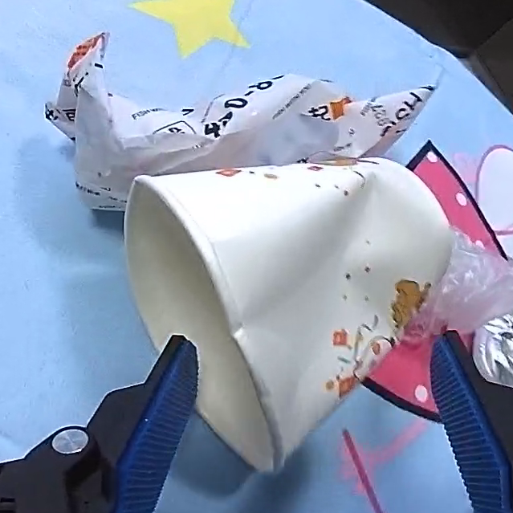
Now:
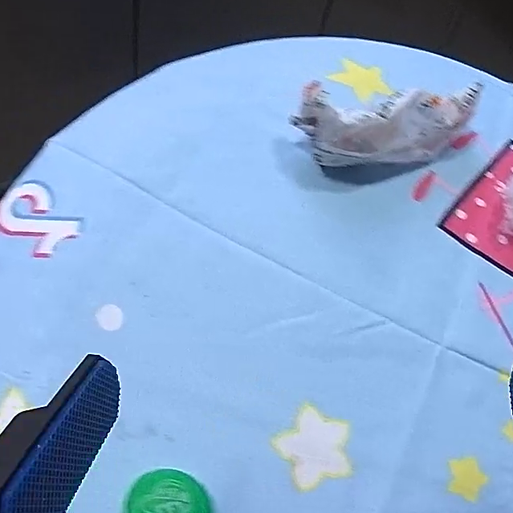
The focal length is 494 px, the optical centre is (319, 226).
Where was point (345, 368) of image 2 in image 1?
out of view
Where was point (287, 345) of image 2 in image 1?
out of view
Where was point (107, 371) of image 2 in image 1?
on the gripper
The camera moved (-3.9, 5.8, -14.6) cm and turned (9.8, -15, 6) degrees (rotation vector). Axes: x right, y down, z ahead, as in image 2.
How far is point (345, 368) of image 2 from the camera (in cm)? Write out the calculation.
In image 1: out of view, so can't triangulate
Depth ≈ 23.3 cm
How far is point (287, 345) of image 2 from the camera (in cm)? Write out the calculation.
In image 1: out of view, so can't triangulate
Depth ≈ 23.3 cm
